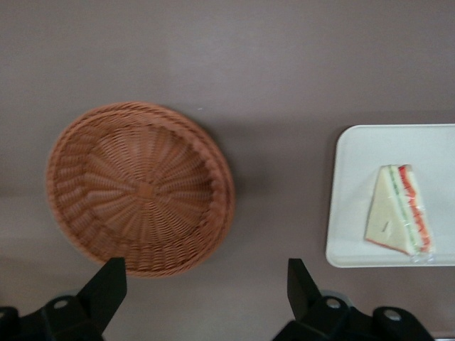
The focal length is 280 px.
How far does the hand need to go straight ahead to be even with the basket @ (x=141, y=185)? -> ~30.4 cm
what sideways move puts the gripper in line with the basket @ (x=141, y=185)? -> 13.5 cm to the left
